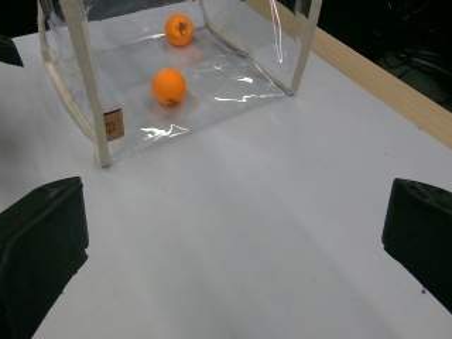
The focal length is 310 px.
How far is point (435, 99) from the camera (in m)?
1.434
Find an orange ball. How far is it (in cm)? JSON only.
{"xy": [178, 24], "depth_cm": 43.1}
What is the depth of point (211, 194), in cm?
28.7
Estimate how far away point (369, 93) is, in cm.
39.4
